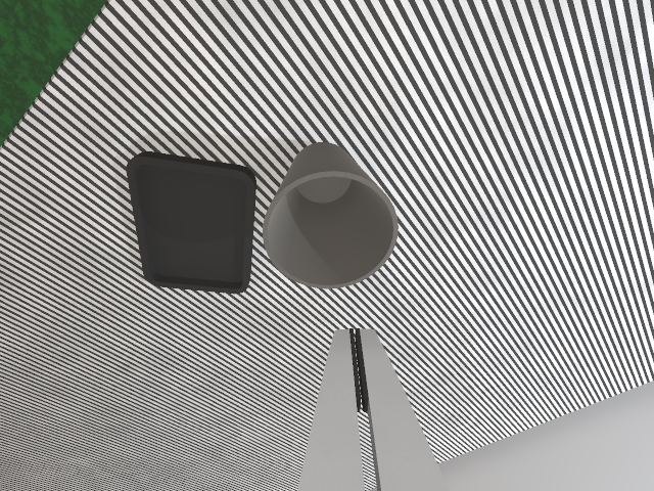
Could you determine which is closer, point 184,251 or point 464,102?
point 464,102

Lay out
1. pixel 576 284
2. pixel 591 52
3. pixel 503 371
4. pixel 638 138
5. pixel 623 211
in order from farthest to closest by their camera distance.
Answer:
pixel 503 371 > pixel 576 284 > pixel 623 211 > pixel 638 138 > pixel 591 52

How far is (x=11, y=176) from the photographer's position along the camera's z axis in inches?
10.40

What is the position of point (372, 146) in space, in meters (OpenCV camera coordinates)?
(0.039, -0.085, 0.268)

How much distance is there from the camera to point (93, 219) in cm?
29.0

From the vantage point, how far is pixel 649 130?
0.275m

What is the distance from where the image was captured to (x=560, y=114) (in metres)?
0.263

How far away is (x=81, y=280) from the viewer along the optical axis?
1.069ft

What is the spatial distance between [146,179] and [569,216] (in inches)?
15.98

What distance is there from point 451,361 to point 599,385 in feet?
0.869

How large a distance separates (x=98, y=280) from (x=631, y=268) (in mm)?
591

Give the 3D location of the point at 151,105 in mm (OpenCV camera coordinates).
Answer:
(-135, -108, 242)

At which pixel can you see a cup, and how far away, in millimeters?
(329,221), 266 millimeters

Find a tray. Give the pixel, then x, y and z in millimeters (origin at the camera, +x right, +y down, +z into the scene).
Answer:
[193, 221], at (-125, -23, 293)

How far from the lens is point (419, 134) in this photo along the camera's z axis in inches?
10.44

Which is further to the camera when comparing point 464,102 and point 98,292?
point 98,292

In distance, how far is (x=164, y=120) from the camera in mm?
248

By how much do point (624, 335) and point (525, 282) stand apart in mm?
201

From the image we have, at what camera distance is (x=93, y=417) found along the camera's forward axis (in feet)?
1.502
